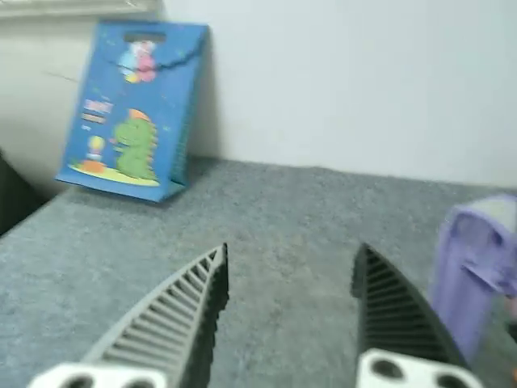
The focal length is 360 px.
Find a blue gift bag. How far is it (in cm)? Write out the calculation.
Pixel: (126, 145)
Edges: (118, 192), (153, 22)
Span in the image = √((153 − 118)² + (192 − 22)²) = 174 px
True span ≈ 26.1 cm
Depth = focal length × true span ÷ span in the image = 360 × 26.1 ÷ 174 = 54.0 cm
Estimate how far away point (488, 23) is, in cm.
42.4
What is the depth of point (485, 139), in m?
0.489
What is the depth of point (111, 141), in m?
0.541
